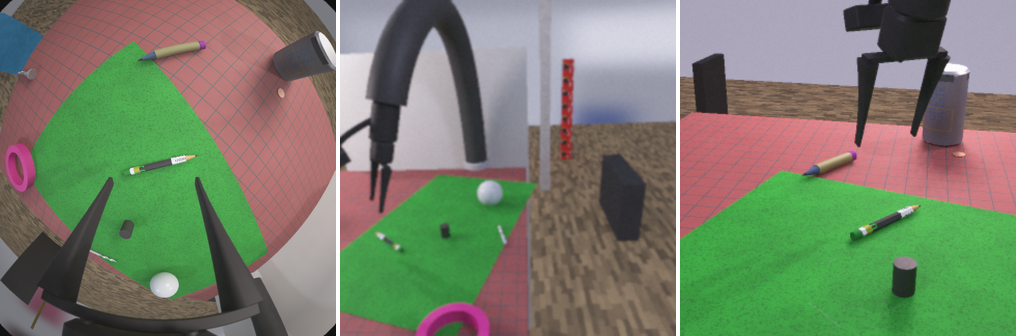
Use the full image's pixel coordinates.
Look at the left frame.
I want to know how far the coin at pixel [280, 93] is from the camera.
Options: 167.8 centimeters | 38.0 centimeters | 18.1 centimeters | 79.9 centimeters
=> 18.1 centimeters
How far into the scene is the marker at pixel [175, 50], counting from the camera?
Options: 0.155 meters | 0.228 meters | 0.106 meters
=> 0.155 meters
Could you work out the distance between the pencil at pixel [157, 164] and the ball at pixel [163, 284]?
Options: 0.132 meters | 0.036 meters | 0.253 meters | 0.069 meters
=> 0.253 meters
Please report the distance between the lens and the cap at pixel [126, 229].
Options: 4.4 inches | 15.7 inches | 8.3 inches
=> 8.3 inches
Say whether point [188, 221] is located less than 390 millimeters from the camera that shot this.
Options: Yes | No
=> Yes
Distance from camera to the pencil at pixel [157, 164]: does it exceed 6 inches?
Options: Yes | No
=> Yes
